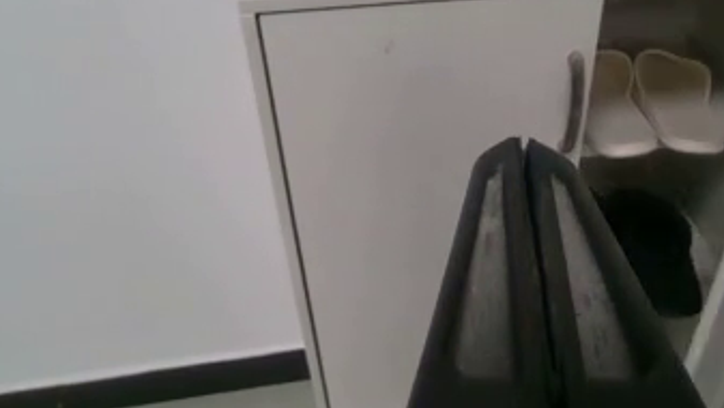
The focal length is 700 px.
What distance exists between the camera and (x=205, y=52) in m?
0.830

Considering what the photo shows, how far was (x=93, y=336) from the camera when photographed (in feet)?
3.668

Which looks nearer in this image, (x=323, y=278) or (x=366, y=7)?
(x=366, y=7)

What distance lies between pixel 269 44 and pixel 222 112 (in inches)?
15.63

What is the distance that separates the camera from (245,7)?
48.1 cm

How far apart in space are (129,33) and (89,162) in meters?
0.189

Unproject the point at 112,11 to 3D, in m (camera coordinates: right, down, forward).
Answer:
(-0.262, -0.206, 0.792)

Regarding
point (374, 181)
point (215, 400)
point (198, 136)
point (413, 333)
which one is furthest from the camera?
point (215, 400)

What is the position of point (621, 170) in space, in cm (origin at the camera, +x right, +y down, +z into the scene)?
(38.6, -4.9, 99.8)

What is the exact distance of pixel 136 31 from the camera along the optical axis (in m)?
0.806

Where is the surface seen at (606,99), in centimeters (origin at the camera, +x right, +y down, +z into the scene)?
(27.1, -11.5, 74.4)

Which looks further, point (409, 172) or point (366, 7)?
point (409, 172)

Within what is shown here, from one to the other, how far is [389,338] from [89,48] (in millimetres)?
456

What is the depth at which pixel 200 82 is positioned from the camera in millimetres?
854

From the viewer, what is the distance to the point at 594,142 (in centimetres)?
69.2

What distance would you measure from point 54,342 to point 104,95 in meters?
0.450

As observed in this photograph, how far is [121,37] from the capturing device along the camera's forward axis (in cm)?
81.1

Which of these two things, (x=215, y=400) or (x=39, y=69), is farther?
(x=215, y=400)

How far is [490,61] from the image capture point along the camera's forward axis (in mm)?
535

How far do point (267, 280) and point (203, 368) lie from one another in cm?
20.2

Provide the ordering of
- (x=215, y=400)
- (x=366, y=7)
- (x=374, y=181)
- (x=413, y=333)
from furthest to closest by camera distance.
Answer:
(x=215, y=400)
(x=413, y=333)
(x=374, y=181)
(x=366, y=7)

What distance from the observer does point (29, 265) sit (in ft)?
3.316

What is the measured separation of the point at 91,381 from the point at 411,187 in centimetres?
78.5
